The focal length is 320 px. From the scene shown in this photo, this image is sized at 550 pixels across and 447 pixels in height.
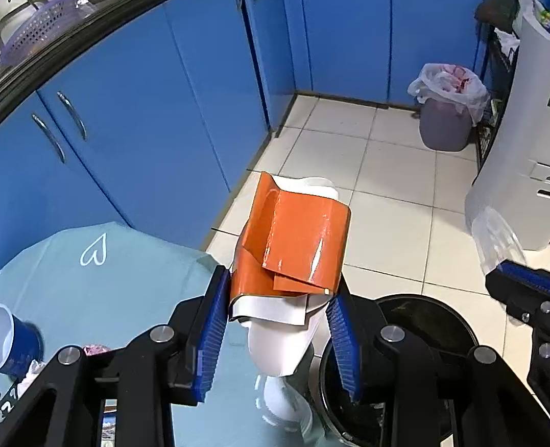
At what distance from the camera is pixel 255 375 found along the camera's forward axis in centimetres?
24.3

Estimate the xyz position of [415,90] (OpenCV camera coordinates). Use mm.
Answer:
(549, -509, 1063)

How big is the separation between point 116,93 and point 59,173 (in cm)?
20.2

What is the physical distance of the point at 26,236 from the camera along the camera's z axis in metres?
0.433

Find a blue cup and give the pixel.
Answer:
(7,338)

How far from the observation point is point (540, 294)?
10.5cm

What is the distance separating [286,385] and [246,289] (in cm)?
17.9

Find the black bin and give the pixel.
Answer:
(426, 333)

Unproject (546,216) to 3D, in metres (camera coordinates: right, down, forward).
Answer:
(0.829, -0.003, 0.698)

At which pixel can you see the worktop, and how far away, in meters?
(84, 282), 0.321 meters

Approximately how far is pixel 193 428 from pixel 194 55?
0.818m

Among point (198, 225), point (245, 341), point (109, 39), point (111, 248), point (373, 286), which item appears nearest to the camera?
point (245, 341)

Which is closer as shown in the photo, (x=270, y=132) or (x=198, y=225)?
(x=198, y=225)

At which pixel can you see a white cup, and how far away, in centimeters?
(278,348), 10.7 centimeters

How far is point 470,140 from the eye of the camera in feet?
3.774

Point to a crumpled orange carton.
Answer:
(293,241)

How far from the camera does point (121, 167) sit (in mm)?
622

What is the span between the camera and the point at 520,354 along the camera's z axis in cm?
65.2

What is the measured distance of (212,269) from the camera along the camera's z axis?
0.322 metres

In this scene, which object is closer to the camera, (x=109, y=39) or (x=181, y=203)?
(x=109, y=39)

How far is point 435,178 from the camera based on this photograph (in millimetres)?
1085

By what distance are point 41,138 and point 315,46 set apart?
3.907ft
